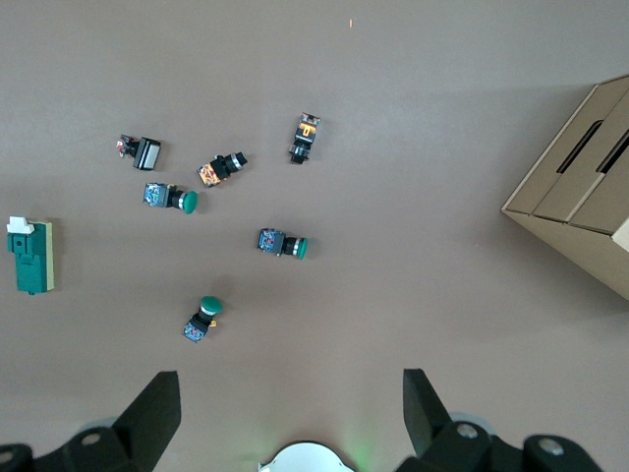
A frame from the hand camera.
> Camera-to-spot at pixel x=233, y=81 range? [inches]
23.9
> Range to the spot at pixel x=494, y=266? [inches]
25.7
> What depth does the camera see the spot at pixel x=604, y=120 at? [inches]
20.4
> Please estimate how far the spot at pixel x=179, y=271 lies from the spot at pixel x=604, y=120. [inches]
27.2
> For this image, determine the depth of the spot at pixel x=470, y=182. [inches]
24.7
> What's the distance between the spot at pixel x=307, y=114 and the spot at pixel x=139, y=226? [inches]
13.6
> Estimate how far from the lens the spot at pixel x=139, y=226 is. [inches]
25.7
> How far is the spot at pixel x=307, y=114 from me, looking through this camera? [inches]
23.2
